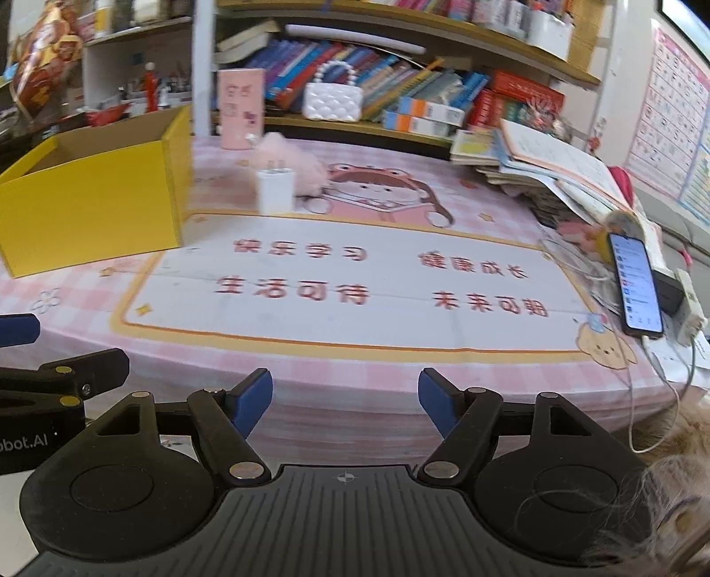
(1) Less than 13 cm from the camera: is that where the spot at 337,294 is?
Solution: no
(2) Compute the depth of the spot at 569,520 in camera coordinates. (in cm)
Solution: about 3.7 cm
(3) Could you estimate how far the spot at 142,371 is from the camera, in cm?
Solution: about 22.1 cm
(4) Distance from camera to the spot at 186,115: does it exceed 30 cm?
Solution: yes
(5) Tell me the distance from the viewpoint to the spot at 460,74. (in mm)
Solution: about 645 mm
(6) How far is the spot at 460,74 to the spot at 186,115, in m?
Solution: about 0.646 m
